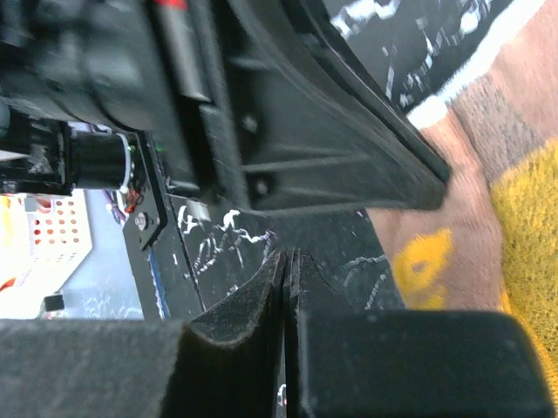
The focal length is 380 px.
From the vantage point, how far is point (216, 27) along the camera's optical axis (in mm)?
114

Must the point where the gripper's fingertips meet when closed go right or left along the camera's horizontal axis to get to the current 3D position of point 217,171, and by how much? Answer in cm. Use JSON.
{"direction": "left", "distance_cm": 2.7}

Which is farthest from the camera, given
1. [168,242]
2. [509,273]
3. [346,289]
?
[168,242]

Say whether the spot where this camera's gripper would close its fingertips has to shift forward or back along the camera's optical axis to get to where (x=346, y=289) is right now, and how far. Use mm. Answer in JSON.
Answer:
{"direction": "forward", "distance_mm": 62}

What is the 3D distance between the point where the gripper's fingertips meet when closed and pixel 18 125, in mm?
151

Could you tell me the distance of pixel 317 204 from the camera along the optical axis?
0.515ft

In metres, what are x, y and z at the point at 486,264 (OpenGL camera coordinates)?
(0.076, -0.020, -0.132)

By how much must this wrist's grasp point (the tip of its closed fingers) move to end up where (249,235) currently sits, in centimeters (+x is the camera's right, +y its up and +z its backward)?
(-2.4, -0.1, -13.1)

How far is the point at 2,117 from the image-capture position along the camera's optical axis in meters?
0.185

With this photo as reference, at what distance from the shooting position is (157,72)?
123mm

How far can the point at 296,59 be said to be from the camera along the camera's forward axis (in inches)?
4.67

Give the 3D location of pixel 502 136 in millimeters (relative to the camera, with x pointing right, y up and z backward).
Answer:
(84, 27, -135)

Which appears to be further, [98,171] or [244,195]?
[98,171]

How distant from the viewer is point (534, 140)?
4.98 inches

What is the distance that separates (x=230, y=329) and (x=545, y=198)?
0.116m

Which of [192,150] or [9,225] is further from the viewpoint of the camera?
[9,225]

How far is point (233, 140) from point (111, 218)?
443mm

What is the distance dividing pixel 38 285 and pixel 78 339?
30.01 inches

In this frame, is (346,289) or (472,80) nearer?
(472,80)

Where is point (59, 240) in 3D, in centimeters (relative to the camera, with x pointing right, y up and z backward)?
(-31.4, -4.6, -56.6)

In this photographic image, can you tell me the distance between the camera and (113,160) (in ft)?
1.346

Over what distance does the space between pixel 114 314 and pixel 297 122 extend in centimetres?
47.8

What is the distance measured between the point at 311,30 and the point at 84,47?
0.083 metres

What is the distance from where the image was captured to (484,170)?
0.139 meters

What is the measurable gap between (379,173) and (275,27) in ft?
0.212

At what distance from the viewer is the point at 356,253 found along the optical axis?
0.206m

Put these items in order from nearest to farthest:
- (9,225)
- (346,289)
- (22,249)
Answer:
(346,289) → (22,249) → (9,225)
